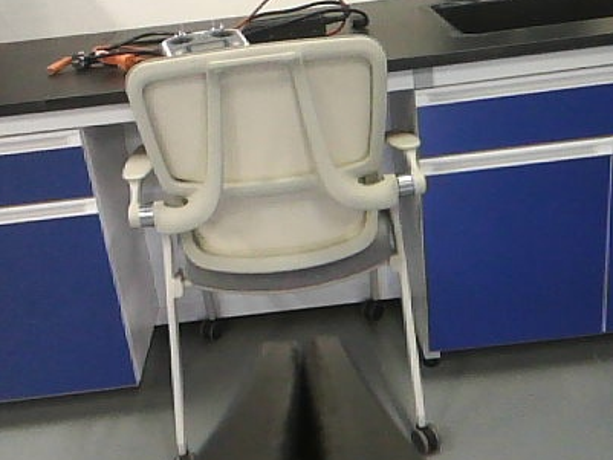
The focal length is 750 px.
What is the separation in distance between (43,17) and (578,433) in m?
1.682

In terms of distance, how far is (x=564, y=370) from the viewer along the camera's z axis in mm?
1718

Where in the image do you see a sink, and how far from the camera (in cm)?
(563,8), 181.5 cm

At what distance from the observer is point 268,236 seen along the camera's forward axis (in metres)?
1.391

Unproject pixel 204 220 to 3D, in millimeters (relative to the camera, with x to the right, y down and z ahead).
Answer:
(-181, -16, 1324)

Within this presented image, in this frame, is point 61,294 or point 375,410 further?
point 61,294

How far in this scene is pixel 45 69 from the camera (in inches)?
65.35

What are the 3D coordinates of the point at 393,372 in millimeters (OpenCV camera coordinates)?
(206, 336, 1797)

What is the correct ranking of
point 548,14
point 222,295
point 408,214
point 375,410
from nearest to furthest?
1. point 375,410
2. point 408,214
3. point 548,14
4. point 222,295

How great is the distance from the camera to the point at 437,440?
155.5cm

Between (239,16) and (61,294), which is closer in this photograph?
(61,294)

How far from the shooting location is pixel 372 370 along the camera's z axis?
5.951 feet

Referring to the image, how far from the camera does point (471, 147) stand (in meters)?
1.513

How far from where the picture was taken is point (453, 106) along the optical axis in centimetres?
147.4

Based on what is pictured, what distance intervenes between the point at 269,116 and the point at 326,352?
1.152 metres

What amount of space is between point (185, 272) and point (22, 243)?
35.9 centimetres

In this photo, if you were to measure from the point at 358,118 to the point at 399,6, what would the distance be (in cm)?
75.7

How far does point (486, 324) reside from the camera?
1696mm
